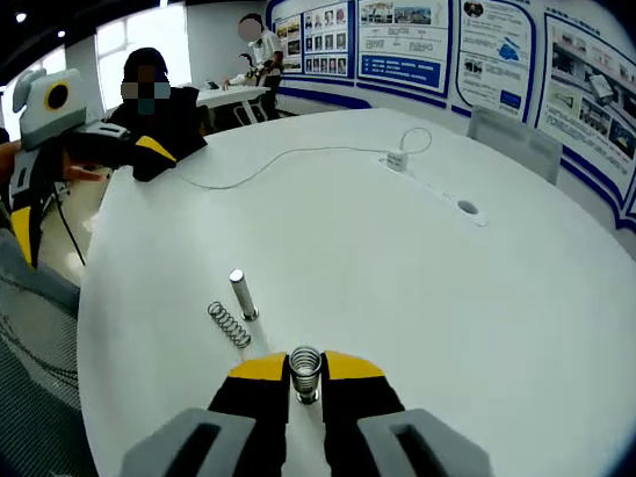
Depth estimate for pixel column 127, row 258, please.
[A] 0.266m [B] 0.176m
[A]
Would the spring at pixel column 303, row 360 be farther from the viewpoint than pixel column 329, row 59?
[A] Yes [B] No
[B]
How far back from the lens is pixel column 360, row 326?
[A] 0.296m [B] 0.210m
[B]
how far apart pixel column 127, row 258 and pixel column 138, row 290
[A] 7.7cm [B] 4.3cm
[A]
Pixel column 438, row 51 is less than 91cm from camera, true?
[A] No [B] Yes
[A]
